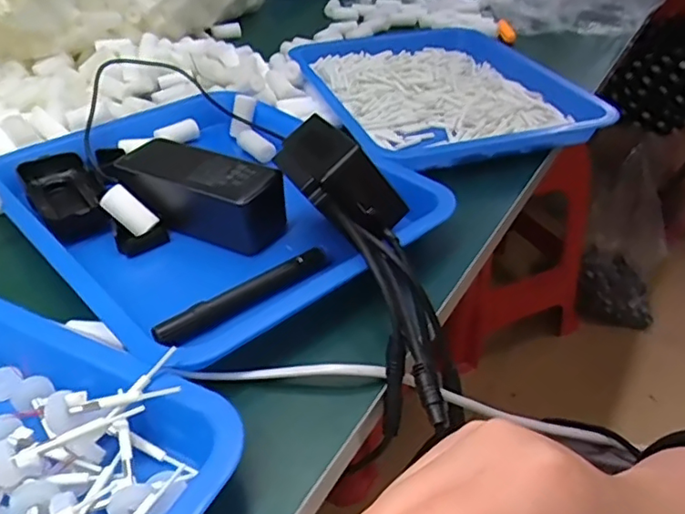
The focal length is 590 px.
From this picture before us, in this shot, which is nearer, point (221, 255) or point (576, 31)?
point (221, 255)

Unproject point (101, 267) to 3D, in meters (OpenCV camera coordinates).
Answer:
(-0.176, 0.008, 0.433)

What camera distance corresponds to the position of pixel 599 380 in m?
1.385

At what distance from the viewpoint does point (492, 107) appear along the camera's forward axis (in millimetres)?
615

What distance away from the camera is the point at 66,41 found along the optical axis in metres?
0.681

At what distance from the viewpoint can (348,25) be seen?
2.816 feet

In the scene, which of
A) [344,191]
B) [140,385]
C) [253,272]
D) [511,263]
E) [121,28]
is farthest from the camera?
[511,263]

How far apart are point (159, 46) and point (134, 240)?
376mm

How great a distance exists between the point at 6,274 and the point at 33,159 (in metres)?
0.104

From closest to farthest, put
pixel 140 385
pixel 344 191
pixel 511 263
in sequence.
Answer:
pixel 140 385 → pixel 344 191 → pixel 511 263

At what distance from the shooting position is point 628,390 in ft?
4.544

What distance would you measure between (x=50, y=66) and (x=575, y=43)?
67.7 cm

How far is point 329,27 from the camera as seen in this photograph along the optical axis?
2.815 feet

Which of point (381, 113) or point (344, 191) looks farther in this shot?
point (381, 113)

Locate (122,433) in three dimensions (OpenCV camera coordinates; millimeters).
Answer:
(-108, 87, 291)

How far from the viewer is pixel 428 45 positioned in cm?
76.2

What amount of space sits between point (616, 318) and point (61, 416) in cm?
144.1

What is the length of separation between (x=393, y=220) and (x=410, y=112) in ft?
0.754

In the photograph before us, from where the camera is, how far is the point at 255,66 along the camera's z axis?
0.679m

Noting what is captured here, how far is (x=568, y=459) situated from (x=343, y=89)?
1.849 feet

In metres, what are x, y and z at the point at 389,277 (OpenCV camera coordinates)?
(0.027, 0.012, 0.347)

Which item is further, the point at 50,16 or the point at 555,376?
the point at 555,376

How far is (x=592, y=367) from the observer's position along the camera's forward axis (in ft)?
4.602
